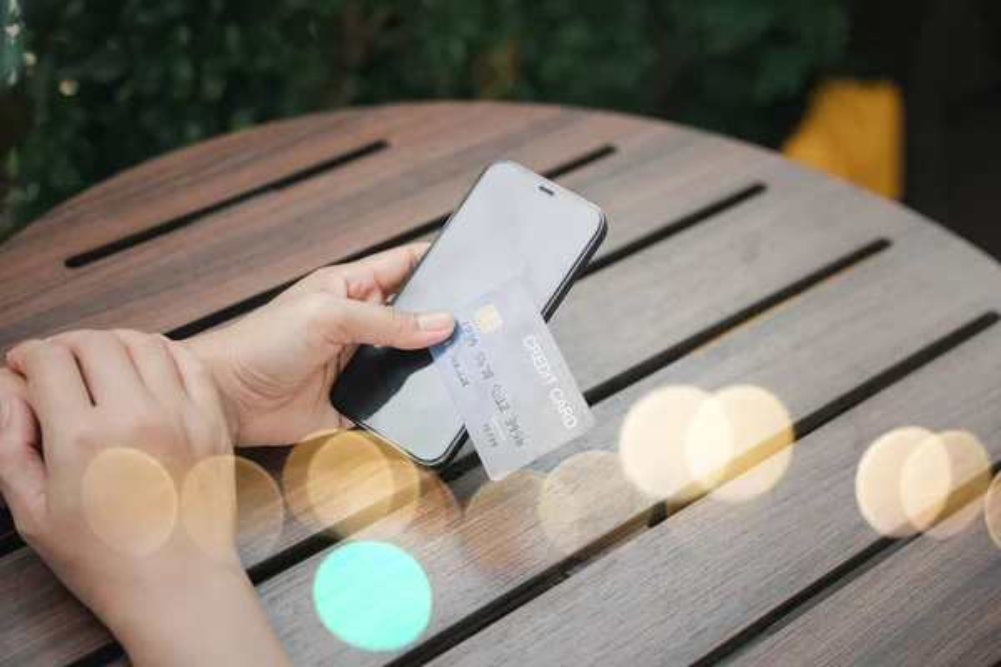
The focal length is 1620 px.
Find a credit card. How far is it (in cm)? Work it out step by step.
Position in the image: (511, 381)
Opposite edges: (482, 295), (536, 457)
Size in the image = √((536 - 482)² + (457 - 295)²) = 171 px
Physical size ≈ 7.9 cm
Depth = focal length × physical size / size in the image = 1620 × 7.9 / 171 = 74.8 cm
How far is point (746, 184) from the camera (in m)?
0.962
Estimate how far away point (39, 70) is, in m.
1.090
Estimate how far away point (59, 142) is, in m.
1.119
